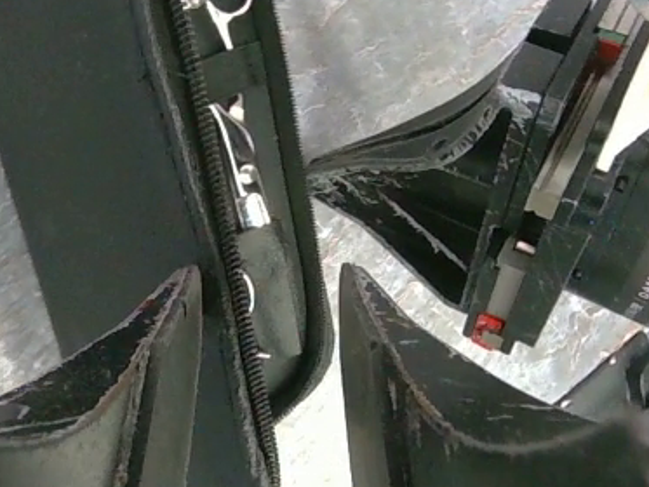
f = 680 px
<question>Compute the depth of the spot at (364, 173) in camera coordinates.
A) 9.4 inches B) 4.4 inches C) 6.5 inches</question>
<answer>A)</answer>
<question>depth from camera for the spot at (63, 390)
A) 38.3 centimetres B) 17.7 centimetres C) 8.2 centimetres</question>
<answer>C)</answer>
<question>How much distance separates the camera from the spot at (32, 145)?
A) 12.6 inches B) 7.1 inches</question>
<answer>B)</answer>
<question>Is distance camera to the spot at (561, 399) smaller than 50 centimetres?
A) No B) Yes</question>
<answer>B)</answer>
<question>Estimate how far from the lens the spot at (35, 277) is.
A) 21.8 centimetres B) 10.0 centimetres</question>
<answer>A)</answer>
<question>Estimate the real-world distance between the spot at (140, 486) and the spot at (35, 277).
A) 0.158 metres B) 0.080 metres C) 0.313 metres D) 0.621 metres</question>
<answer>A)</answer>
